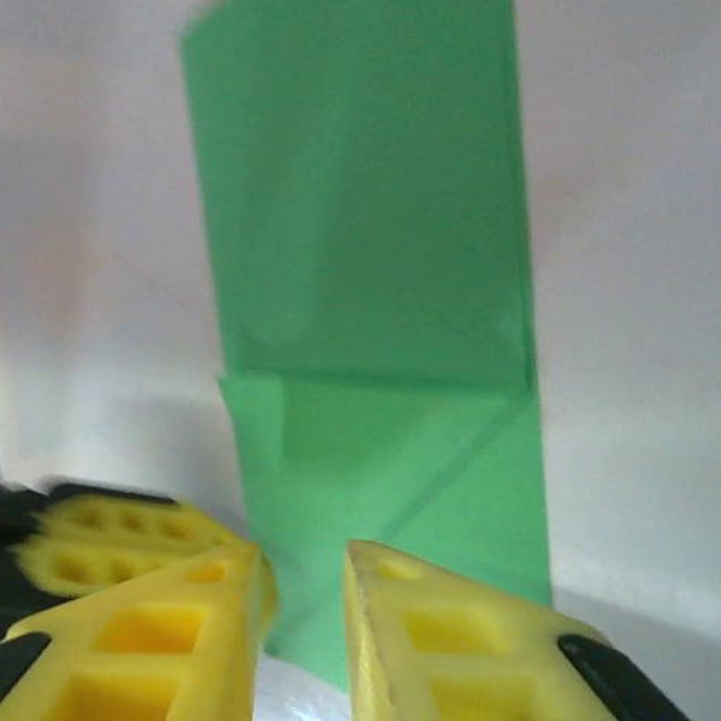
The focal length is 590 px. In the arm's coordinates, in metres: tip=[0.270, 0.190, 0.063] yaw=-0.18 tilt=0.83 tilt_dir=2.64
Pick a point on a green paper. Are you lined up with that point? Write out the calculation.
Green paper: pixel (355, 120)
Where the gripper would land, going straight down: (475, 477)
Error right in the picture ≈ -0.036 m
Error up in the picture ≈ 0.077 m
Picture right, in the arm's axes = (cos(yaw), sin(yaw)) = (cos(-0.18), sin(-0.18)) = (0.984, -0.179)
Picture up, in the arm's axes = (-sin(yaw), cos(yaw)) = (0.179, 0.984)
Move = error right * picture right + error up * picture up = -0.036 * (0.984, -0.179) + 0.077 * (0.179, 0.984) = (-0.022, 0.082) m
Target = tip + move = (0.270, 0.190) + (-0.022, 0.082) = (0.248, 0.272) m
Distance to move = sqrt((-0.022)^2 + 0.082^2) = 0.085 m
Lined up (within 0.02 m)? 0.085 >= 0.02, so no
